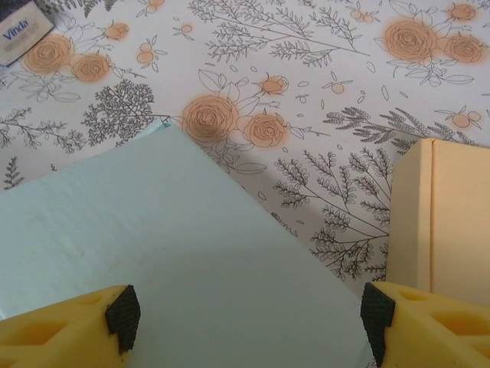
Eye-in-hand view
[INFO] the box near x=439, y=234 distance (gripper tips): 10.6 centimetres
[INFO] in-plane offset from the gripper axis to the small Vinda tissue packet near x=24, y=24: left: 17.0 centimetres; up: 8.6 centimetres
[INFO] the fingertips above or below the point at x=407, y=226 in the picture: below
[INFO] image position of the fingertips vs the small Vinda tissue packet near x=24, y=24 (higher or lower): lower
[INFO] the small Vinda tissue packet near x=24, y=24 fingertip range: 26.9 centimetres
